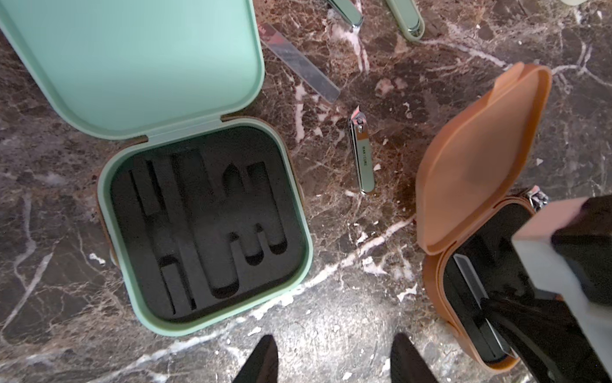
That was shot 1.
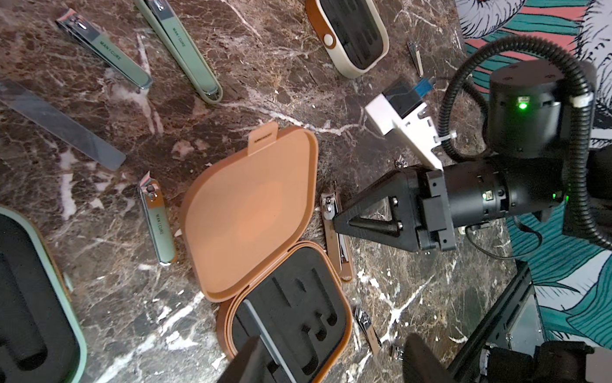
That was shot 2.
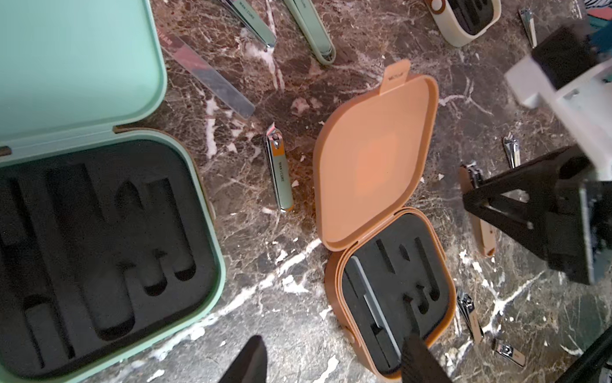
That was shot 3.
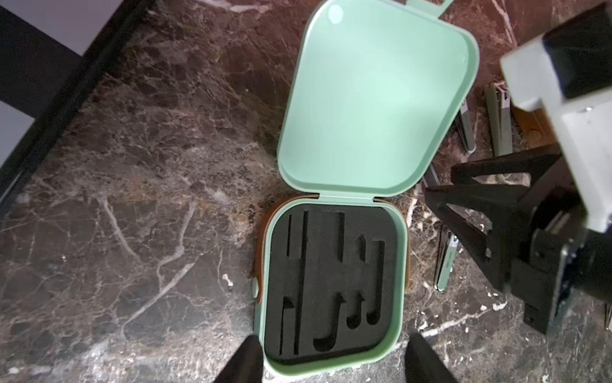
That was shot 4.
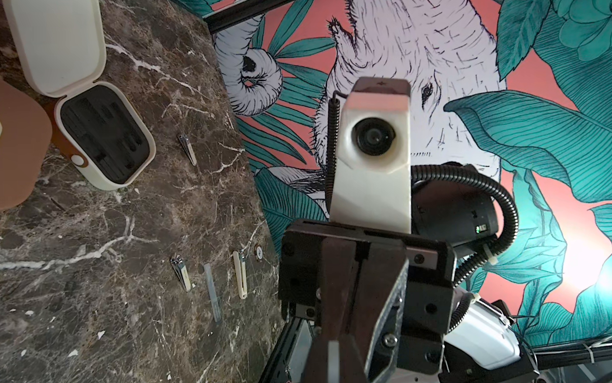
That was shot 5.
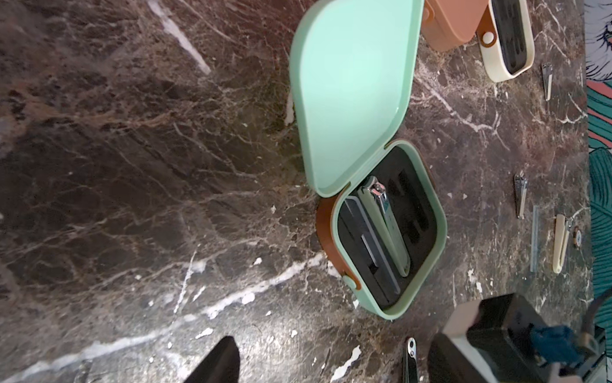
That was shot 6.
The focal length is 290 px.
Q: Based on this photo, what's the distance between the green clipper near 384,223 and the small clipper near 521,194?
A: About 0.27m.
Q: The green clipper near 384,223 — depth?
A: About 0.22m.
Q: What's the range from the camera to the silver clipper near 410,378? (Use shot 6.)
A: About 0.26m.
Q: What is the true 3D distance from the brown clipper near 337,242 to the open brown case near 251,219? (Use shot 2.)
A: About 0.12m.
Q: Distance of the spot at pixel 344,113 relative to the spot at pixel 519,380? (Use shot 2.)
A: About 0.43m.
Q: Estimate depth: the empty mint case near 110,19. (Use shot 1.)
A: About 0.15m.
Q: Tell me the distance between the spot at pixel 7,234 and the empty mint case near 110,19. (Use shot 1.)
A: About 0.13m.
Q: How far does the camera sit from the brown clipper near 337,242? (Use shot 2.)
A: About 0.30m.
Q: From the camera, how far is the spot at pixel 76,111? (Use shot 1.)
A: About 0.16m.
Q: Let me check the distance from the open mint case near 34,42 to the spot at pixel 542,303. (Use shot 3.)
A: About 0.50m.
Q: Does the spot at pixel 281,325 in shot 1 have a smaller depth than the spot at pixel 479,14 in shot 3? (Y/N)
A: Y.
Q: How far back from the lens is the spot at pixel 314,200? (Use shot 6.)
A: About 0.21m.
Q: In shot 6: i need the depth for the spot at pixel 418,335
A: About 0.26m.
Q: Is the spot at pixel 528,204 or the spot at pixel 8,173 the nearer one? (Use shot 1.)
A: The spot at pixel 8,173.
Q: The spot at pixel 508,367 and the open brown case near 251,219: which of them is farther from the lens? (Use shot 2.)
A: The spot at pixel 508,367.
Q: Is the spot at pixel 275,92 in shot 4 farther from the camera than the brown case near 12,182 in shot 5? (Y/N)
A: N.
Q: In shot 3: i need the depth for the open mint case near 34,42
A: About 0.14m.
